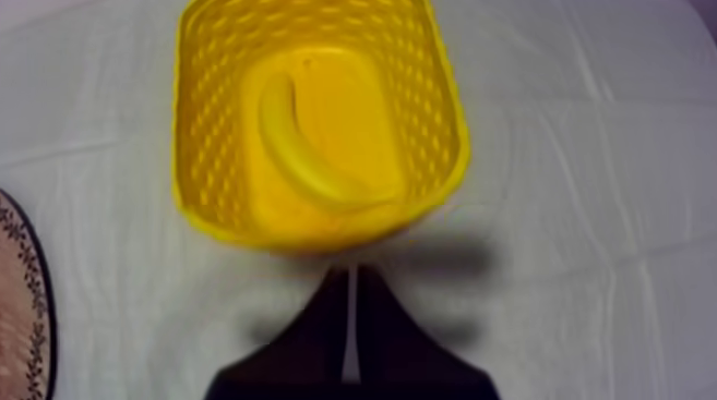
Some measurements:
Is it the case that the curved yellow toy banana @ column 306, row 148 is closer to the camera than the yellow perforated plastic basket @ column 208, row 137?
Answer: No
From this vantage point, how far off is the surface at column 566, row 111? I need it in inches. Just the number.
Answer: 14.6
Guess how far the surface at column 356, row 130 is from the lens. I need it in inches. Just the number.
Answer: 13.7
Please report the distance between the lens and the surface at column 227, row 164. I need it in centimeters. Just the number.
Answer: 30.8
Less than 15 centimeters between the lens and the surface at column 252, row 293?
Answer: No
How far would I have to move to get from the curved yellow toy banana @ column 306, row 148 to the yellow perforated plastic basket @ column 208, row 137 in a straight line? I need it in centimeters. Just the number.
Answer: 8.1
